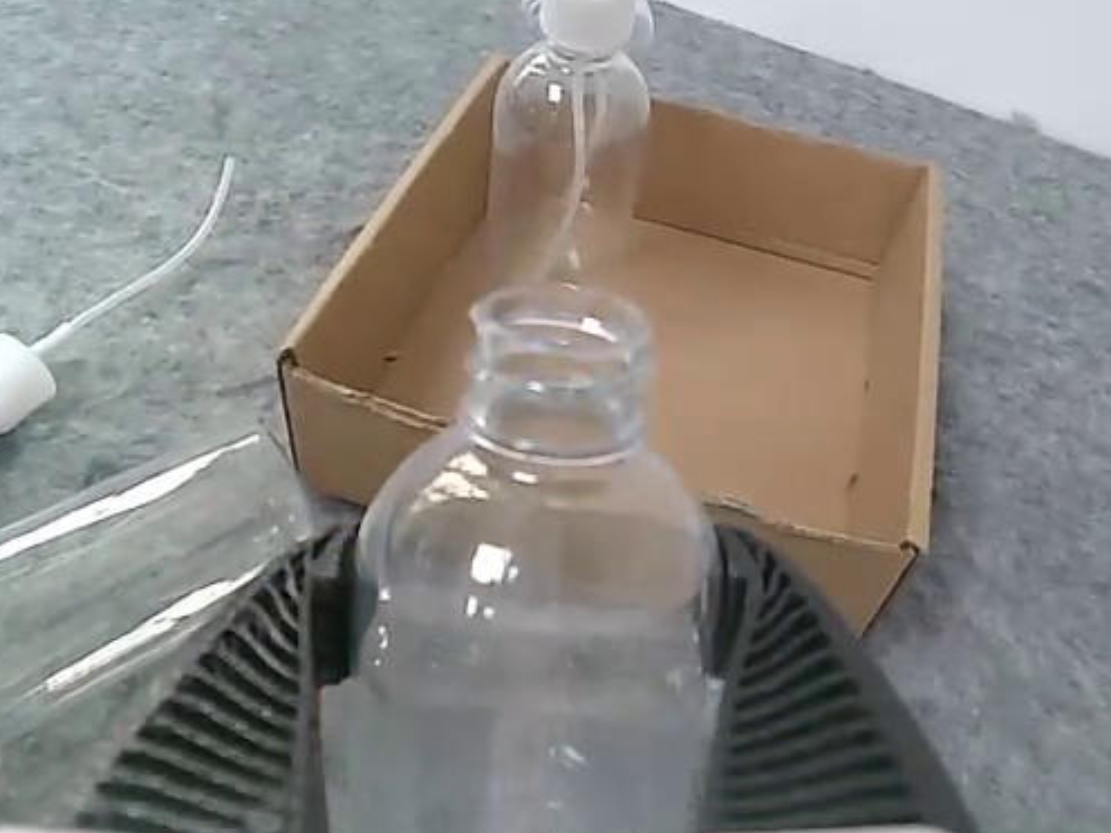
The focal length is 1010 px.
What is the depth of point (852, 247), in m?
0.351
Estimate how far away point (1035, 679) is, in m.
0.262
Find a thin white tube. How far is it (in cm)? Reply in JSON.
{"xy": [169, 267], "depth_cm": 32.6}
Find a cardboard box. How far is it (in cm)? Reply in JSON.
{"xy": [780, 272], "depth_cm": 35.5}
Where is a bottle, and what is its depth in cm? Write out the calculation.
Position in the image: (527, 704)
Endpoints: (360, 581), (709, 589)
Span in pixels = sqrt((709 - 360)^2 + (589 - 581)^2) = 349 px
True span ≈ 3.9 cm
Depth = focal length * true span / span in pixels = 1010 * 3.9 / 349 = 11.3 cm
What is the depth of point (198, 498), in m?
0.268
